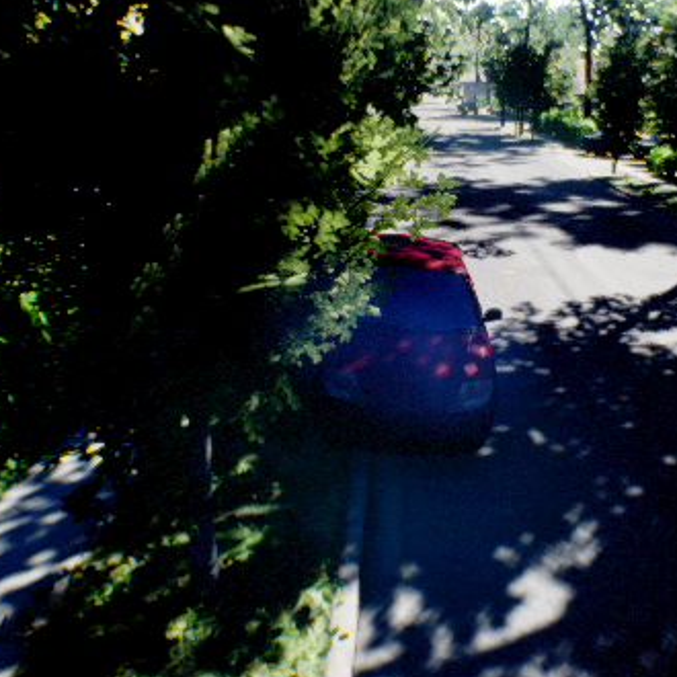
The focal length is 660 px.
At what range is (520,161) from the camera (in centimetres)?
3264

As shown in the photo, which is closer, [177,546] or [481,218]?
[177,546]

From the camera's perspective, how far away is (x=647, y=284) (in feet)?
41.1

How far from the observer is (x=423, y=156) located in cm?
426

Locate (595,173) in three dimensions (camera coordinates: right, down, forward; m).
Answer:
(11.84, -7.53, 27.97)

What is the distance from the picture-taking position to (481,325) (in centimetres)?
757

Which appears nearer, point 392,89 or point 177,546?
point 177,546

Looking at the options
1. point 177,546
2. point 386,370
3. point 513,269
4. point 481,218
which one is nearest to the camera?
point 177,546

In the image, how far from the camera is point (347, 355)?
6998 millimetres

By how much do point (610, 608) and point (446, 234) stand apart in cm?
1242

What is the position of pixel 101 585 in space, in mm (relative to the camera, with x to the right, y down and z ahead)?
(-1646, 1737, 5586)

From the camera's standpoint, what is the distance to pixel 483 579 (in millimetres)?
5496

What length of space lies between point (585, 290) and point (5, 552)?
9.89m

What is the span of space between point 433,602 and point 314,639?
943 mm

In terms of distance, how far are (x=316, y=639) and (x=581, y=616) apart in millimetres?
1934

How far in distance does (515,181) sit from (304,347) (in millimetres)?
23769

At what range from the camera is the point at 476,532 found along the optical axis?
602cm

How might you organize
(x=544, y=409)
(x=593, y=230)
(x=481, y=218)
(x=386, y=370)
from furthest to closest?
(x=481, y=218), (x=593, y=230), (x=544, y=409), (x=386, y=370)

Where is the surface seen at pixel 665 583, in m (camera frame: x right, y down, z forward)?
(2.64, 1.96, 5.26)

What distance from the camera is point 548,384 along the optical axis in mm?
8563

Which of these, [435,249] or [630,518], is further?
[435,249]

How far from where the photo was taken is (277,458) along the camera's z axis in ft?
23.2

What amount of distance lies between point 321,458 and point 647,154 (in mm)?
31083
